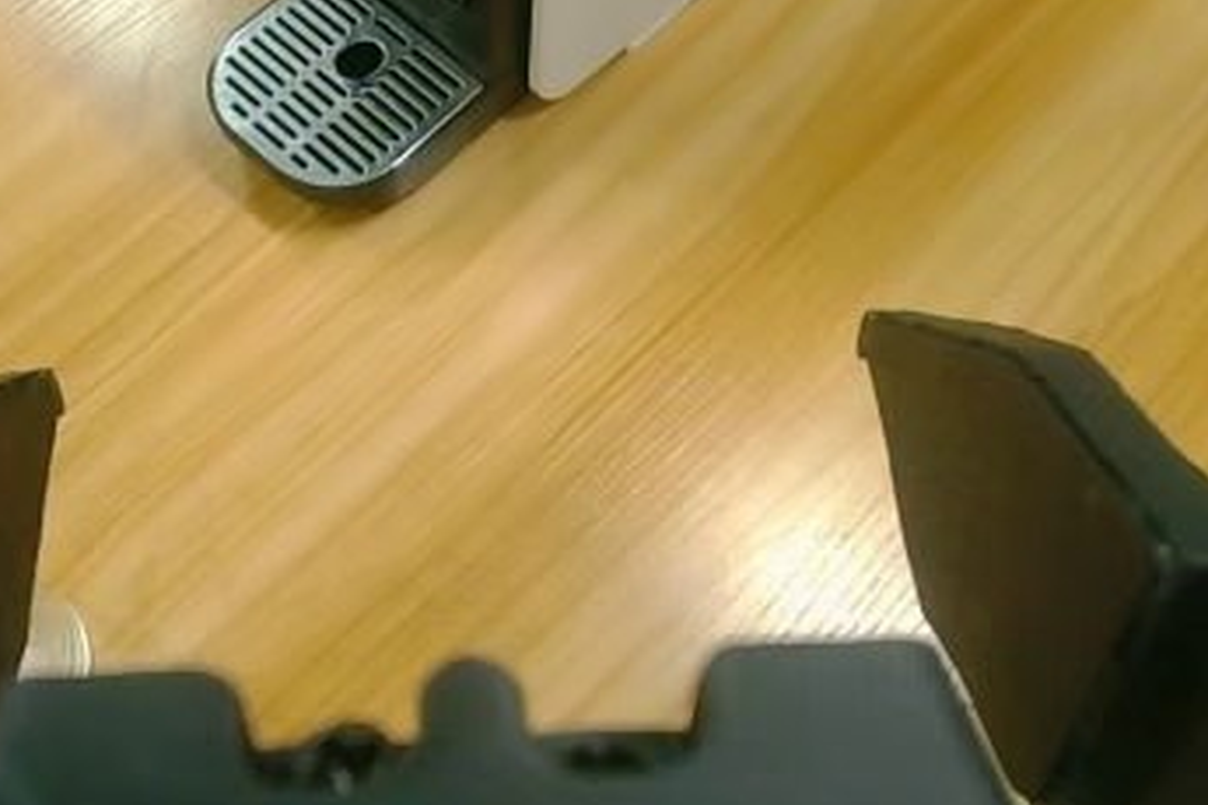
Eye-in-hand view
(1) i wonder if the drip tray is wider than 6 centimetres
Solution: yes
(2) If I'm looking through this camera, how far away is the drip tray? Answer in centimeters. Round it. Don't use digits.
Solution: thirty-seven centimetres
